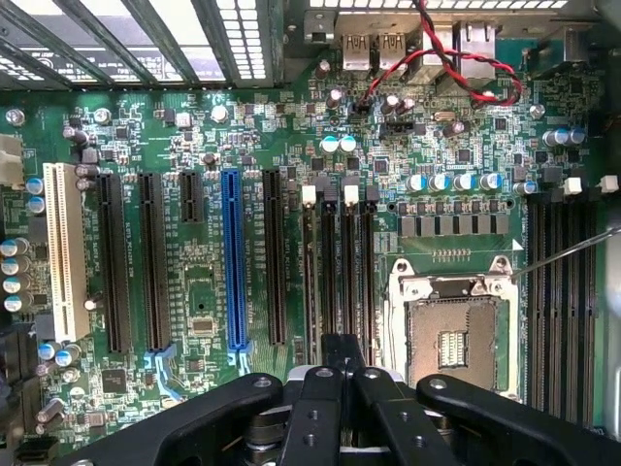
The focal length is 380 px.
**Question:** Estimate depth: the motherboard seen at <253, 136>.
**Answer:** 0.198 m

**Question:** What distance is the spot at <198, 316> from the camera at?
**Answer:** 0.201 m

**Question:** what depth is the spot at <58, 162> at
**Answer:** 0.191 m

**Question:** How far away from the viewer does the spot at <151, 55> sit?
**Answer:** 0.157 m

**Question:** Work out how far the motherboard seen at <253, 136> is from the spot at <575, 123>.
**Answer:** 0.178 m

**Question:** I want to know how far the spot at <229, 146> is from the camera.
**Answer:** 0.197 m

